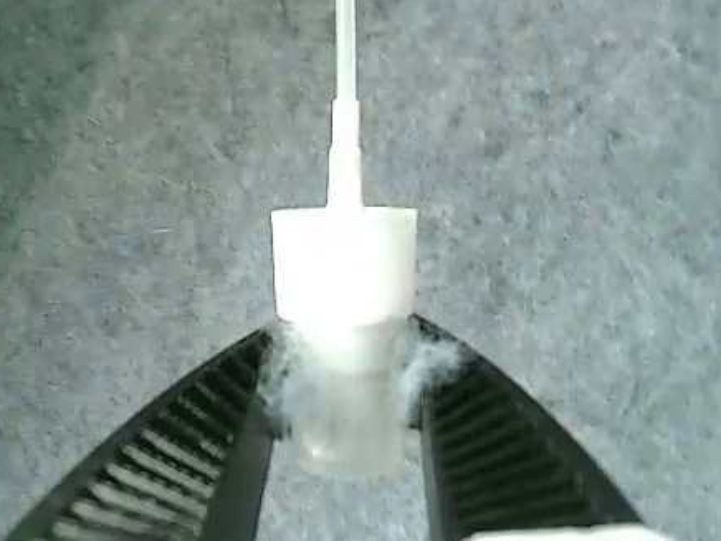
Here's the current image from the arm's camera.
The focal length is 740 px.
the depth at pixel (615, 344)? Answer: 9.3 inches
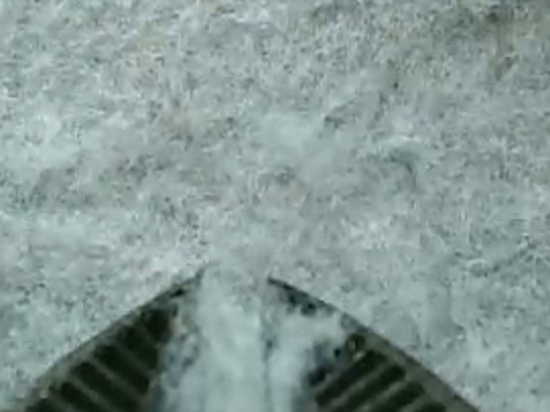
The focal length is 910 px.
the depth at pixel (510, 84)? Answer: 7.5 inches
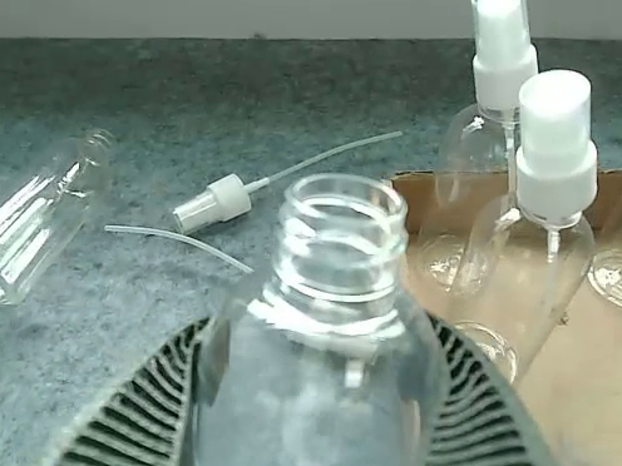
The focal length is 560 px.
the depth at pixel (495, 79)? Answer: 8.3 inches
